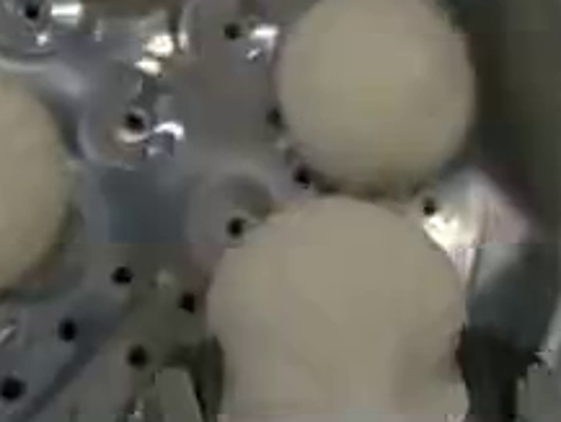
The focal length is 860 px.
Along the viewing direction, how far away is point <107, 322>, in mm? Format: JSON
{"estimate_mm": 287}
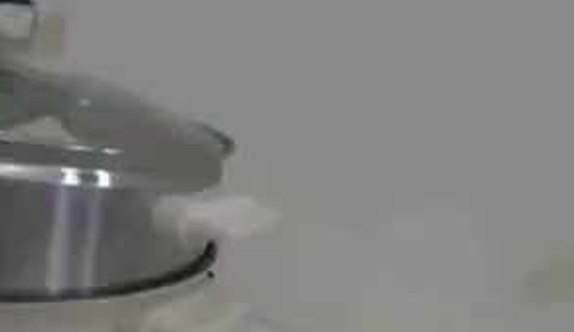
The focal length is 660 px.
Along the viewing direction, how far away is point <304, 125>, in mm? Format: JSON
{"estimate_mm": 682}
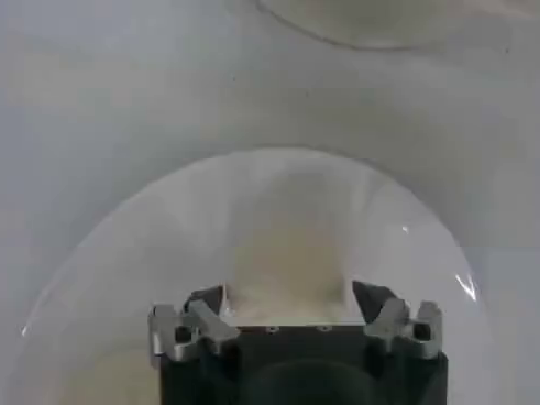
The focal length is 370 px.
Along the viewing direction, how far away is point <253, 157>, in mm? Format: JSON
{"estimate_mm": 223}
